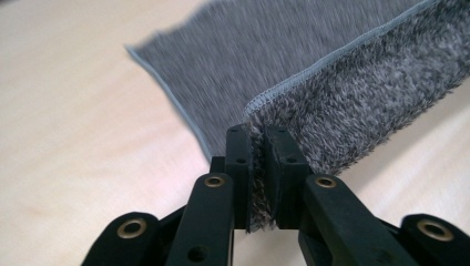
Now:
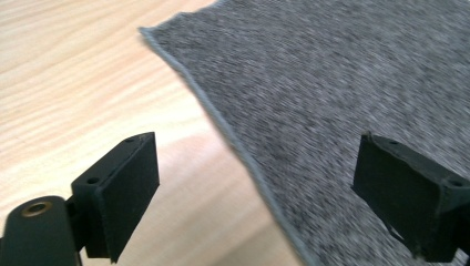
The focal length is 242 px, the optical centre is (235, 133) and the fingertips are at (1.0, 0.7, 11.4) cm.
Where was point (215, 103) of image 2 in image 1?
[176, 95]
